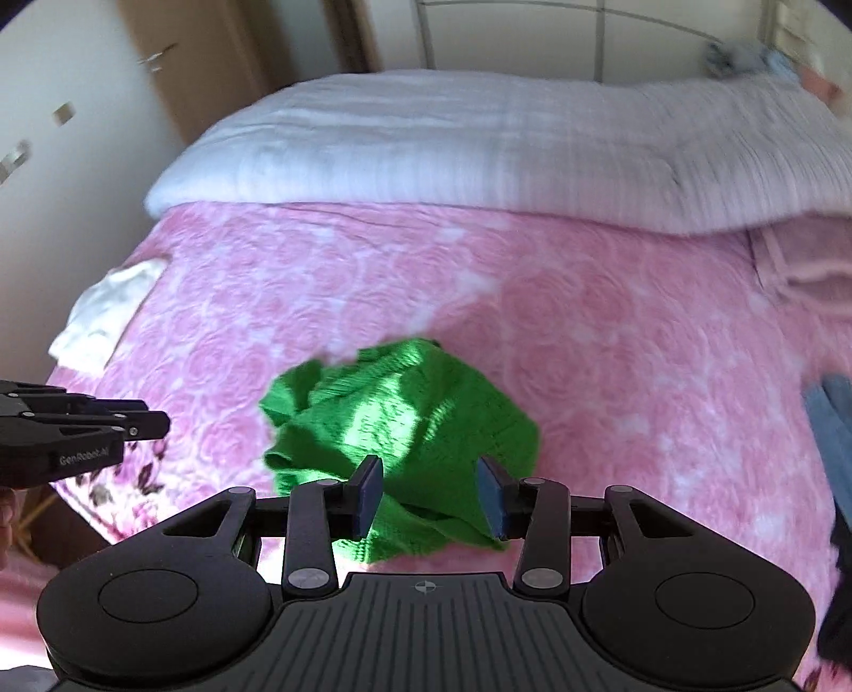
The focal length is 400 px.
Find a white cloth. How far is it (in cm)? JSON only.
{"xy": [101, 313], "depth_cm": 69.2}
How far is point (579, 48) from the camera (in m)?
1.247
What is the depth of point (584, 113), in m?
0.726
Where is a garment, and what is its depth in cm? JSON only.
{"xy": [409, 404], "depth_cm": 44.2}
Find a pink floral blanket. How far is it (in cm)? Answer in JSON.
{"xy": [646, 352], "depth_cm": 54.1}
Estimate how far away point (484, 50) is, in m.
1.403
